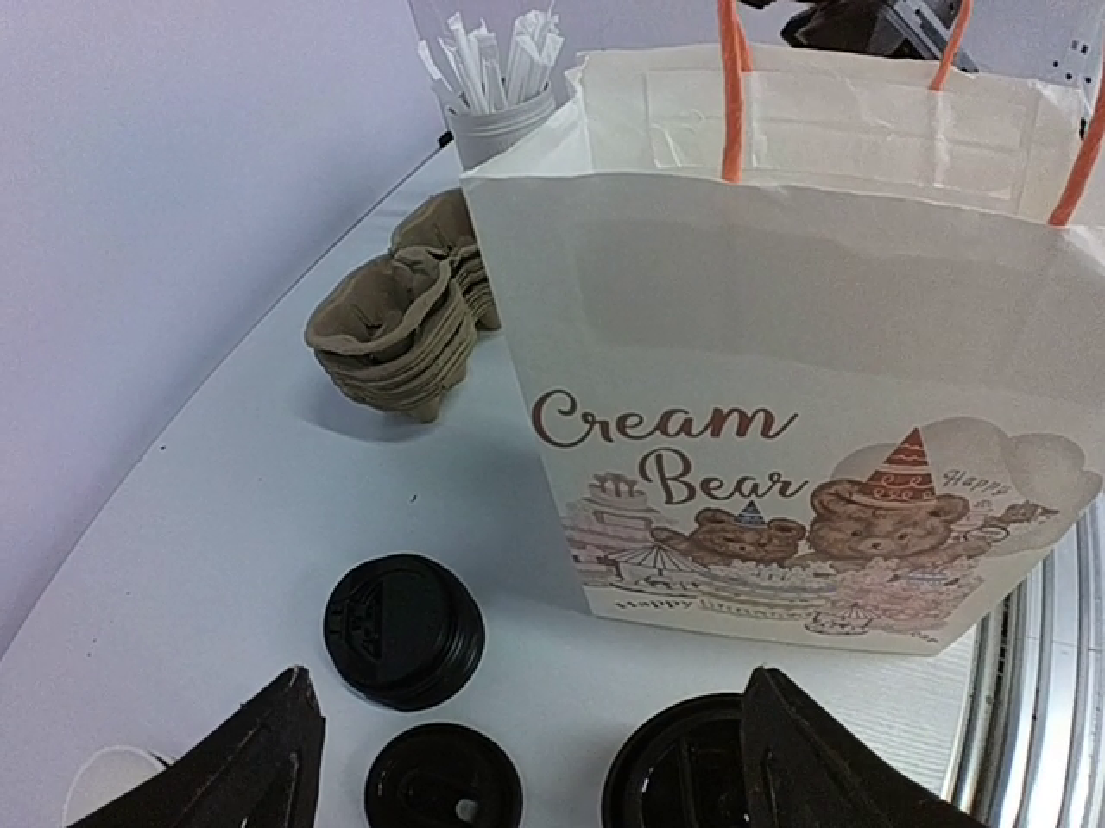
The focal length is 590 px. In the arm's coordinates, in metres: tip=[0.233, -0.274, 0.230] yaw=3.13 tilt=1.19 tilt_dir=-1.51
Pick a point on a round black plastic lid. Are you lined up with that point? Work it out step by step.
Round black plastic lid: pixel (677, 777)
Where the gripper would land if it went straight down: (606, 780)
Offset right in the picture ≈ 0.027 m
Offset up in the picture ≈ -0.002 m
Picture right, in the arm's axes = (cos(yaw), sin(yaw)) = (cos(3.13), sin(3.13)) = (-1.000, 0.012)
Picture up, in the arm's axes = (-sin(yaw), cos(yaw)) = (-0.012, -1.000)
Move = offset right × picture right + offset up × picture up = 0.027 × (-1.000, 0.012) + (-0.002) × (-0.012, -1.000) = (-0.027, 0.002) m
Target = tip + move = (0.233, -0.274) + (-0.027, 0.002) = (0.206, -0.272) m
Length of the move = √((-0.027)² + 0.002²) = 0.027 m
Lined up (within 0.02 m)? 0.027 ≥ 0.02, so no
